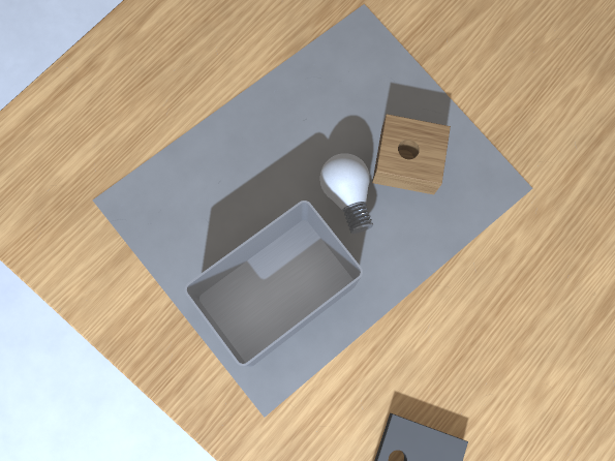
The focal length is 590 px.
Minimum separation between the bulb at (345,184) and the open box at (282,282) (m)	0.022m
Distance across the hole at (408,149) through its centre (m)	0.022m
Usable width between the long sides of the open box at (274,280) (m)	0.089m
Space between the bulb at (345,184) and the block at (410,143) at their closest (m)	0.006m
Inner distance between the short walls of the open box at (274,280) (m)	0.139m
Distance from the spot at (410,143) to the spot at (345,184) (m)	0.090m
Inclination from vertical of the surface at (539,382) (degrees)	90°
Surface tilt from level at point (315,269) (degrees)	0°
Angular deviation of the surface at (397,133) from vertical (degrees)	90°
